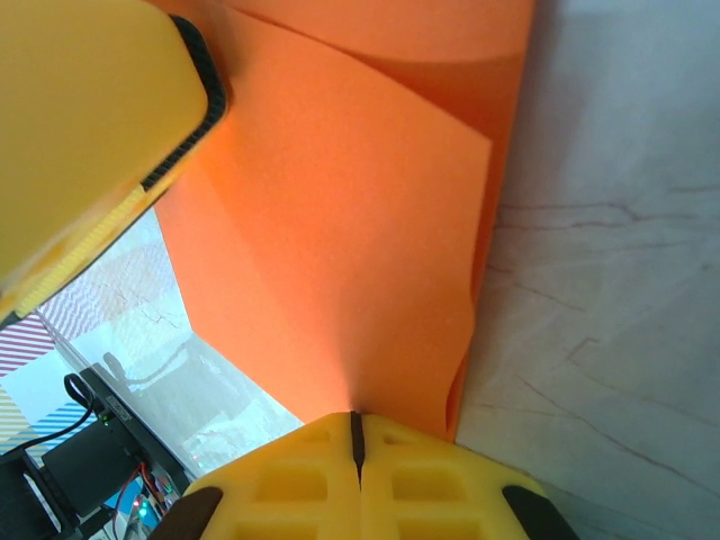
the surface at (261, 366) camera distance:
12 centimetres
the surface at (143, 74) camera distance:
5 centimetres
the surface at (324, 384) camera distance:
10 centimetres
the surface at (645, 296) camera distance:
4 centimetres
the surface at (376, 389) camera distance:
8 centimetres
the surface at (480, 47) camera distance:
4 centimetres
